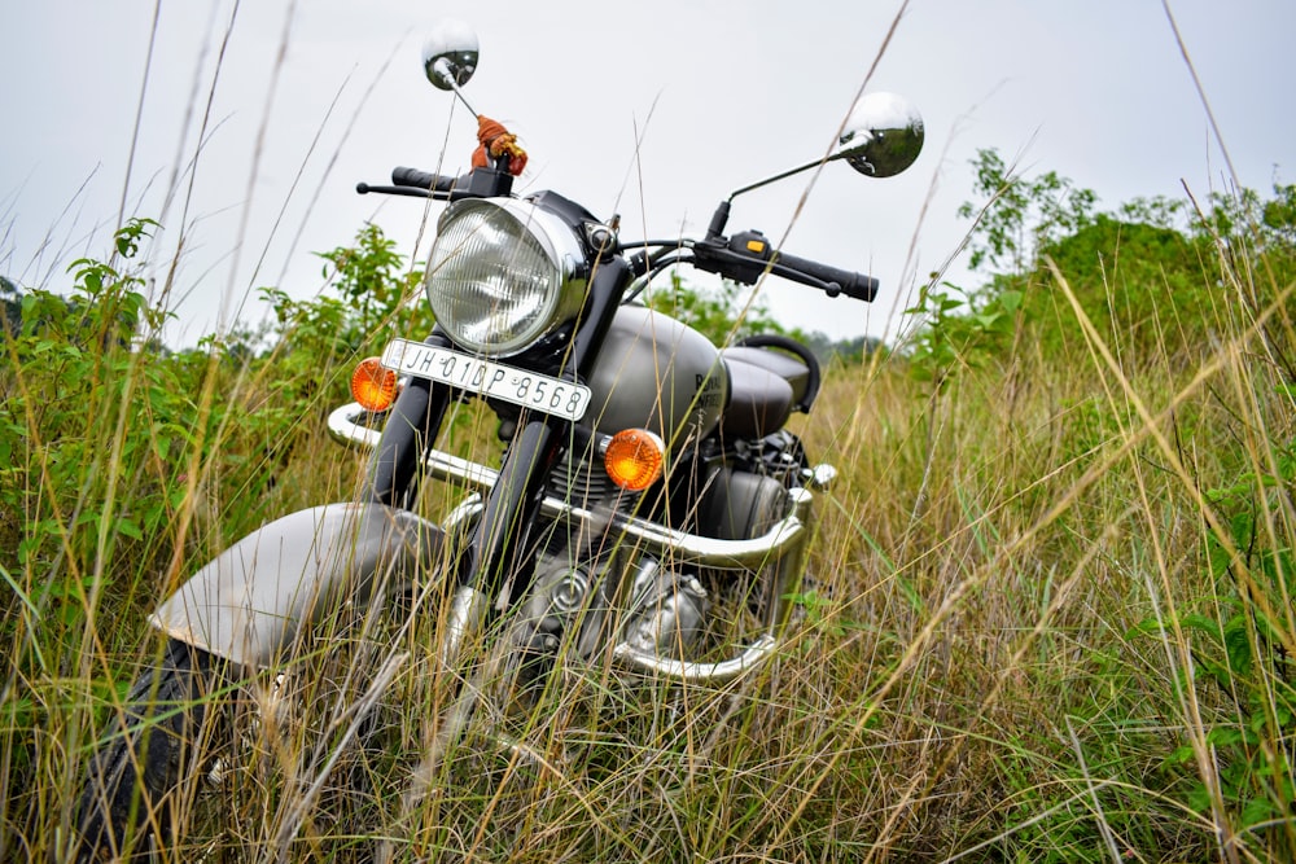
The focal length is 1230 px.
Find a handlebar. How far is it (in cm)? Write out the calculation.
Position in the image: (706, 251)
Edge pixels: (360, 185), (874, 286)
Size in the image = sqrt((874 - 360)**2 + (286 - 185)**2) = 524 px
Actual size ~ 61.0 cm
Distance = focal length * actual size / size in the image = 1230 * 61.0 / 524 = 143.2 cm
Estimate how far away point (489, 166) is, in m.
1.40
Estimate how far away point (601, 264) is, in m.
1.37
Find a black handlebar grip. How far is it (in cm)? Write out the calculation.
Position in the image: (833, 276)
Edge pixels: (778, 257), (876, 292)
Size in the image = sqrt((876 - 778)**2 + (292 - 257)**2) = 104 px
Actual size ~ 12.2 cm
Distance = focal length * actual size / size in the image = 1230 * 12.2 / 104 = 144.3 cm
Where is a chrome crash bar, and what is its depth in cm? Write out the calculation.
Position in the image: (655, 543)
Edge pixels: (328, 422), (787, 605)
Size in the image = sqrt((787 - 328)**2 + (605 - 422)**2) = 494 px
Actual size ~ 57.1 cm
Distance = focal length * actual size / size in the image = 1230 * 57.1 / 494 = 142.2 cm
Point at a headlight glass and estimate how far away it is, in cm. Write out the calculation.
Position in the image: (502, 275)
Edge pixels: (445, 213), (552, 328)
Size in the image = sqrt((552 - 445)**2 + (328 - 213)**2) = 157 px
Actual size ~ 17.0 cm
Distance = focal length * actual size / size in the image = 1230 * 17.0 / 157 = 133.2 cm
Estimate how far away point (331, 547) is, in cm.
118.0
